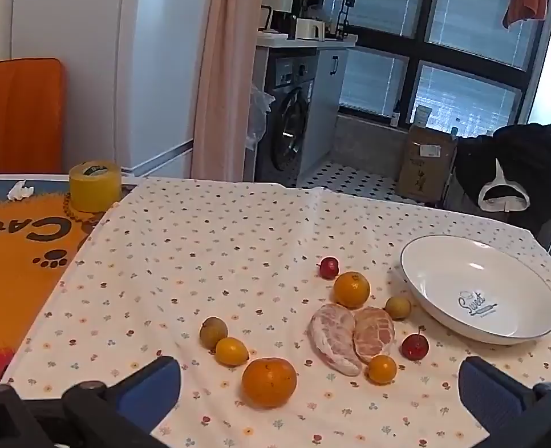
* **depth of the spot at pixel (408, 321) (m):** 0.44
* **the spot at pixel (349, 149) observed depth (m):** 3.05
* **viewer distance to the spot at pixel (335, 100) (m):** 2.83
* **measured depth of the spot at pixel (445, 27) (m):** 2.54
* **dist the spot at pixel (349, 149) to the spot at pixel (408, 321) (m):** 2.72
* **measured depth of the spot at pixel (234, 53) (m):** 1.32
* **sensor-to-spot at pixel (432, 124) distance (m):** 2.86
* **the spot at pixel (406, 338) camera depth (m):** 0.39
